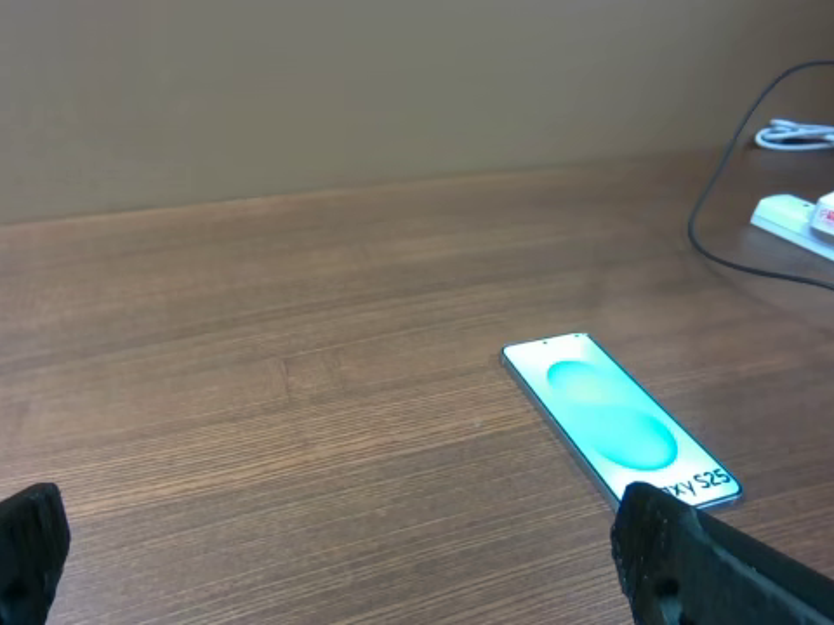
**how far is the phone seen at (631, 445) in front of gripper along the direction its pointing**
The phone seen at (631, 445): 18.1cm.

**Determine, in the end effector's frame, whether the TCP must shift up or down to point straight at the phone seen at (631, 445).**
It's down.

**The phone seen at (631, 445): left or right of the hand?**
Right!

